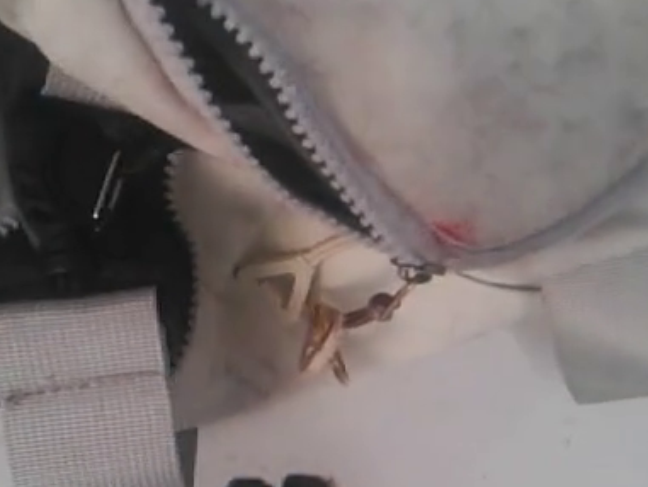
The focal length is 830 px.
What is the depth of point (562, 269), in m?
0.224
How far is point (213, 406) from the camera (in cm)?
24.4
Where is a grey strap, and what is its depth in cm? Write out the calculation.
Pixel: (80, 361)
Edge pixels: (4, 421), (166, 390)
Apparent size = sqrt((166 - 4)**2 + (421 - 390)**2) = 165 px
Physical size ~ 3.4 cm
Distance = focal length * physical size / apparent size = 830 * 3.4 / 165 = 17.1 cm
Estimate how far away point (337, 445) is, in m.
0.270
